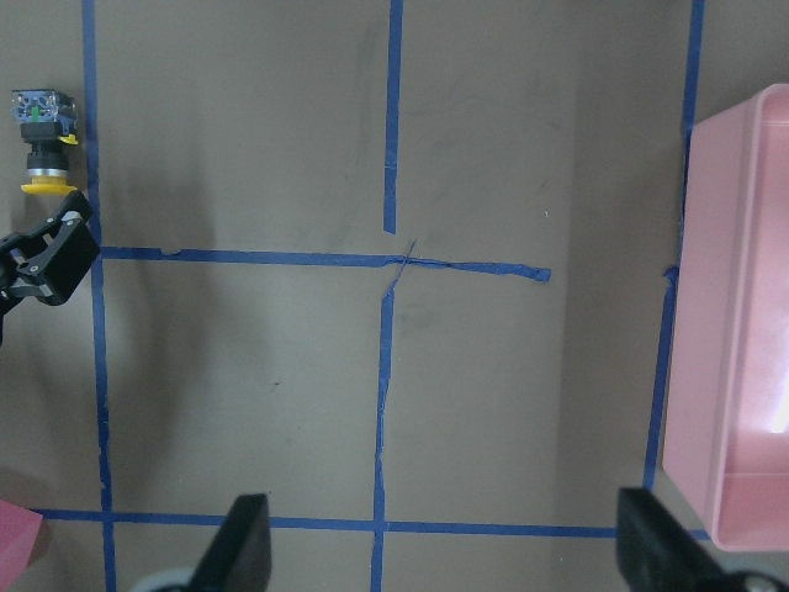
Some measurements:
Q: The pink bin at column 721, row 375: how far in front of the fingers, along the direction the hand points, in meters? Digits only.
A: 0.236
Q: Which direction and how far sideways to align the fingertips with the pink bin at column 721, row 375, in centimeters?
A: right by 21.1
